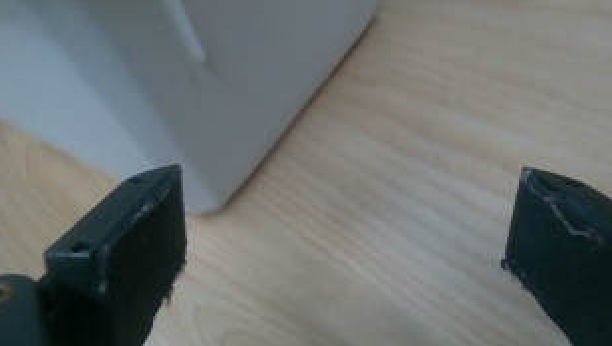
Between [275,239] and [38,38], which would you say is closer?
[38,38]

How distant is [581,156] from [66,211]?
220mm

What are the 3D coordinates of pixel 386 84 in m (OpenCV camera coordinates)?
(0.039, -0.043, 0.208)

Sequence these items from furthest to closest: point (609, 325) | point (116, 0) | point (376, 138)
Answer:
point (376, 138) → point (116, 0) → point (609, 325)

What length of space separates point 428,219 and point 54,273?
0.414 ft

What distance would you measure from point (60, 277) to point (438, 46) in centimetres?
20.1

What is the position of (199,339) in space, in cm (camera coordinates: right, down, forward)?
(-3.7, 5.8, 15.0)

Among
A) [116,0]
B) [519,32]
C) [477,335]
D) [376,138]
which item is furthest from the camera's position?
[519,32]

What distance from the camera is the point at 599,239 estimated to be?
0.234 feet

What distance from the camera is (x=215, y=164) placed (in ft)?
0.54

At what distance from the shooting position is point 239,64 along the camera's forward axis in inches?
6.16

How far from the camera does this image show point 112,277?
0.217 feet

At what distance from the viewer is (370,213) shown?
0.17 meters

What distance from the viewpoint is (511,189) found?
6.27 inches

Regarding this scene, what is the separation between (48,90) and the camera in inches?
5.81

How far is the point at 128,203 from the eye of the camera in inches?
3.10

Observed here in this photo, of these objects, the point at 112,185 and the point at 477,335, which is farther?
the point at 112,185

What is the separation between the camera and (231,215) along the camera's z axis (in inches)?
7.08

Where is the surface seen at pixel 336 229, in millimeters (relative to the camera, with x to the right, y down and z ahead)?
(12, 22, 165)

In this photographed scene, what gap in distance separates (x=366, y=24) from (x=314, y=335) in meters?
0.16

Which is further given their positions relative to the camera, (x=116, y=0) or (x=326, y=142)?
(x=326, y=142)

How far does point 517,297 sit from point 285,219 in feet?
0.28

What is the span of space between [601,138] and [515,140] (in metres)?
0.03
